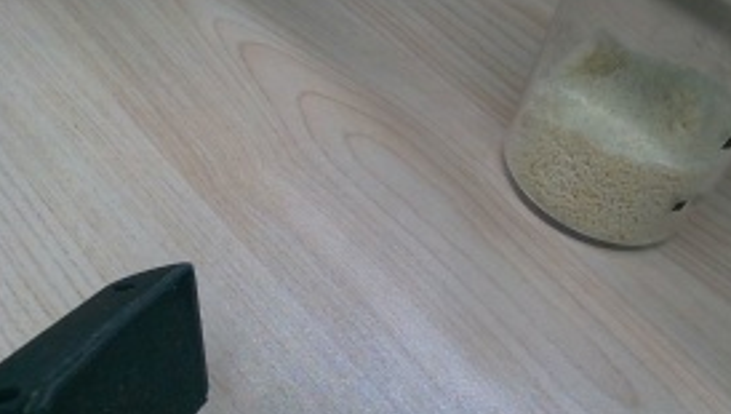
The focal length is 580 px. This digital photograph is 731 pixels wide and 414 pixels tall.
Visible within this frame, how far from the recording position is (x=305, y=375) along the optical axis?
0.118m

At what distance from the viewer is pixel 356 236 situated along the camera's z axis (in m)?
0.145

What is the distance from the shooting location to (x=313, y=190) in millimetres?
153

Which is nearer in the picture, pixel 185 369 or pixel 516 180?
pixel 185 369

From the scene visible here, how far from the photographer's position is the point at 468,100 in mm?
191

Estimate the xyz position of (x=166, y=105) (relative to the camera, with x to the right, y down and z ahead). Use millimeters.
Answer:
(-54, -27, 167)

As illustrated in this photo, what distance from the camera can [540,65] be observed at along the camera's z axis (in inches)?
5.87

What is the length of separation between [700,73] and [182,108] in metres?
0.131

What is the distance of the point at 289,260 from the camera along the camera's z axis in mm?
137

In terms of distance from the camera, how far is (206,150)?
0.517 ft

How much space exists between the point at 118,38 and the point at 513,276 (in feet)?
0.446

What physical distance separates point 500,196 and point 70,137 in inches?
4.42

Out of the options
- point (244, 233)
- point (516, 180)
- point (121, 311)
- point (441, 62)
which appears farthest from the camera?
point (441, 62)

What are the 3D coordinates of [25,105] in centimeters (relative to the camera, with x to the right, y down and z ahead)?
(-8.6, -2.6, 16.0)

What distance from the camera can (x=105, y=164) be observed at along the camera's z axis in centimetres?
14.9

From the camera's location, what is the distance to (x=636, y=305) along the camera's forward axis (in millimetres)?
141

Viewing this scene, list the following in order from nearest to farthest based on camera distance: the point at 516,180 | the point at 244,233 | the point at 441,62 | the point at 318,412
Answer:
1. the point at 318,412
2. the point at 244,233
3. the point at 516,180
4. the point at 441,62

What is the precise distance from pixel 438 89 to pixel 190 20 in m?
0.083

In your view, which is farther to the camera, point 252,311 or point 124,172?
point 124,172

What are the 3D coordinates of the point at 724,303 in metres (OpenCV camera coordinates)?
(0.097, 0.026, 0.146)

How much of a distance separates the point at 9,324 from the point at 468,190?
11.0cm

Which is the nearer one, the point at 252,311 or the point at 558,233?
the point at 252,311
